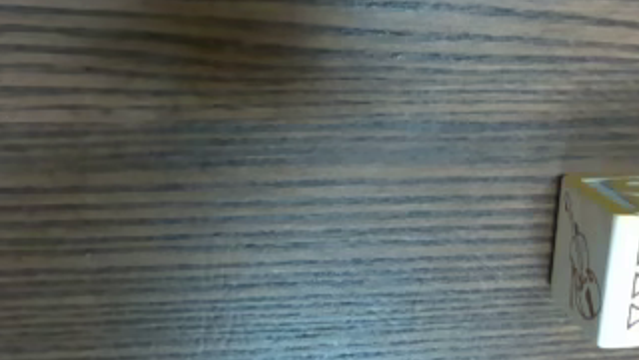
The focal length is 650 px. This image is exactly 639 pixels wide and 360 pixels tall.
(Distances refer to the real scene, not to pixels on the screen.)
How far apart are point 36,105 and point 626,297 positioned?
125 mm

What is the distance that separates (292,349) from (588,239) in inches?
2.93

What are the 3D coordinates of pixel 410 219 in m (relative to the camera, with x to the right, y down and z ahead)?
(0.021, 0.009, 0.150)

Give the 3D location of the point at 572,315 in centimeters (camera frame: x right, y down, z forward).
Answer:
(5.8, 3.1, 14.1)

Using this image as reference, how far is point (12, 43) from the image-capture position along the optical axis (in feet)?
0.447

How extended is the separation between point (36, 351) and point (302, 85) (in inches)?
3.40

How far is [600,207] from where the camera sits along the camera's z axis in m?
0.127

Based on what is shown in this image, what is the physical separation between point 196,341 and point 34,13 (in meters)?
0.077

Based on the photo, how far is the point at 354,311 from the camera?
15.6 cm

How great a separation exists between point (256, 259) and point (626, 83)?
9.4 cm

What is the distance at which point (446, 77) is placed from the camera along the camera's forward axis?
141 millimetres

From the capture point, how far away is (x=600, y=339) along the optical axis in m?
0.128

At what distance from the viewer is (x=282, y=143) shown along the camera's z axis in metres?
0.144

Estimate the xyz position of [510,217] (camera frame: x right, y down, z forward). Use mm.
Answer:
(46, 9, 150)

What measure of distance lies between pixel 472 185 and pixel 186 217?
0.212ft

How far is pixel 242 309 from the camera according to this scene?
0.506 feet

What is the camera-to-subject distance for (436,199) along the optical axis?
0.487ft

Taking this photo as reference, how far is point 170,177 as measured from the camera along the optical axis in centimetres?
14.5
